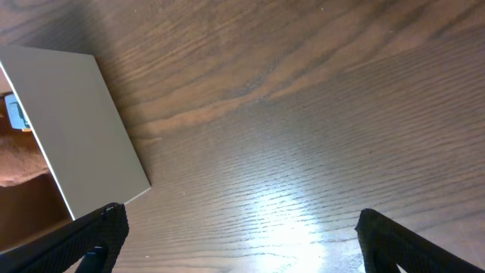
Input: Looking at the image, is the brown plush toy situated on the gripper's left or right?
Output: Left
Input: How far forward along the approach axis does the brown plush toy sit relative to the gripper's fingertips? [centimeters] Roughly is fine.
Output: 19 cm
